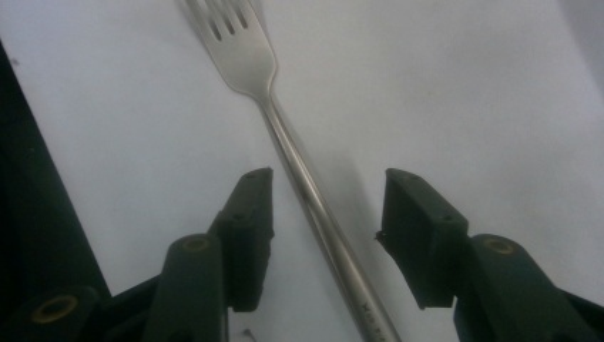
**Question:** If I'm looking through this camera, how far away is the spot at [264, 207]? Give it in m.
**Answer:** About 0.087 m from the camera.

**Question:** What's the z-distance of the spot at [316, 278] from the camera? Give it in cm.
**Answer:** Roughly 12.8 cm.

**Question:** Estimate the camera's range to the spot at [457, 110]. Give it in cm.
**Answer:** Depth: 12.8 cm.

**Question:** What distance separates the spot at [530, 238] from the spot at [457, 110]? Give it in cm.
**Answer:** I get 6.1 cm.

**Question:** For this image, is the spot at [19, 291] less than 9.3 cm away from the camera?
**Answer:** no

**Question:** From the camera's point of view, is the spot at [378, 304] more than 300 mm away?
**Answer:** no

